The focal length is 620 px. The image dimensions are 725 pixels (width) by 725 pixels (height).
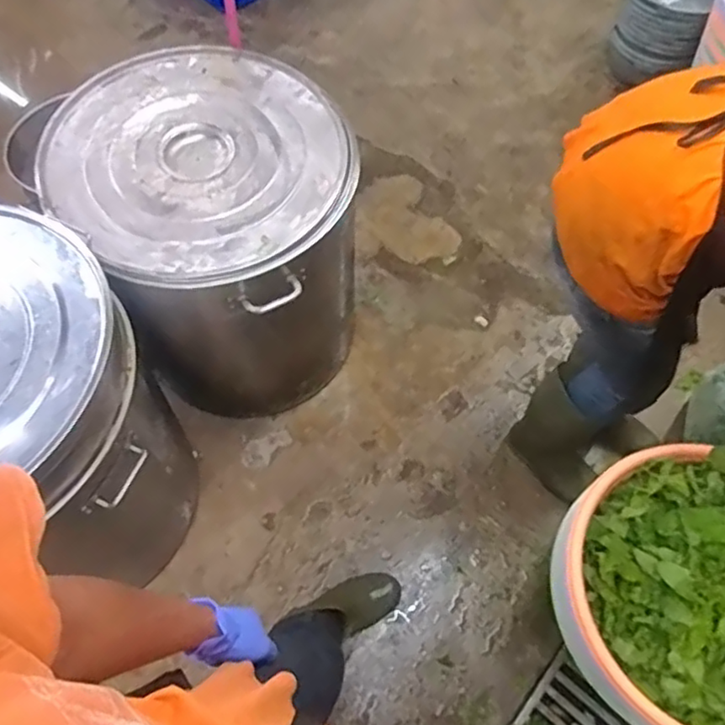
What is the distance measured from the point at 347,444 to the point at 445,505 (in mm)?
297

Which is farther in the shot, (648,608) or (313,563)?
(313,563)

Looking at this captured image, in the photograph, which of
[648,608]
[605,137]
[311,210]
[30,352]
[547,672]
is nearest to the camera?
[605,137]

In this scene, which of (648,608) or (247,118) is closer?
(648,608)

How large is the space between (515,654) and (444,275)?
104.3cm

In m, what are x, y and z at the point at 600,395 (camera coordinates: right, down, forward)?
(0.476, 0.066, 1.234)

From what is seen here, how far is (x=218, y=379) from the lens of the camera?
4.562ft

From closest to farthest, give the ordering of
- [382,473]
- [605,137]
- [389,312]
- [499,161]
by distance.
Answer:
[605,137] → [382,473] → [389,312] → [499,161]

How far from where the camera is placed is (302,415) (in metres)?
1.667

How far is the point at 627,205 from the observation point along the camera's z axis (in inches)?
32.05

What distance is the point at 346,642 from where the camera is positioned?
137.6cm

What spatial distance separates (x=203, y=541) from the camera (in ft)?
4.994

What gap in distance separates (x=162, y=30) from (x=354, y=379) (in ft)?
5.778

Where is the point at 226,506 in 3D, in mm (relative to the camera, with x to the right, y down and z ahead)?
(-342, 363, 1555)

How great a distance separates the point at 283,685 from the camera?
2.025 ft

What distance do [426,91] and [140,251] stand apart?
158.5cm

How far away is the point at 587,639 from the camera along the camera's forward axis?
3.504ft

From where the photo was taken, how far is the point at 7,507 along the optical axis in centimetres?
36.6

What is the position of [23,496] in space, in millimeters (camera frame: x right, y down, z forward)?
(-210, 83, 383)

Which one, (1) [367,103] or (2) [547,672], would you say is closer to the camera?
(2) [547,672]

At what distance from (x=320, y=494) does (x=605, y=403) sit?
725 millimetres

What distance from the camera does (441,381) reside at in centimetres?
170.3

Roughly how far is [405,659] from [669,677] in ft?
1.808
